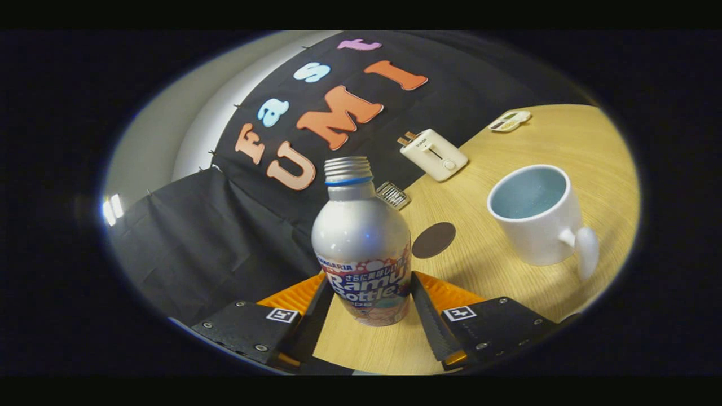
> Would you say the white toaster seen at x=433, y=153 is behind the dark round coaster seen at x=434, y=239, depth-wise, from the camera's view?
yes
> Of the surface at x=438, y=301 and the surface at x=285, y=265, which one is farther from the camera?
the surface at x=285, y=265
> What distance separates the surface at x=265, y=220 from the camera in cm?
128.5cm
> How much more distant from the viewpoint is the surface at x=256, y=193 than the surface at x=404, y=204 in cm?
66.1cm
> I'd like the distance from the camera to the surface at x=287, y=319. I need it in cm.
6.9cm
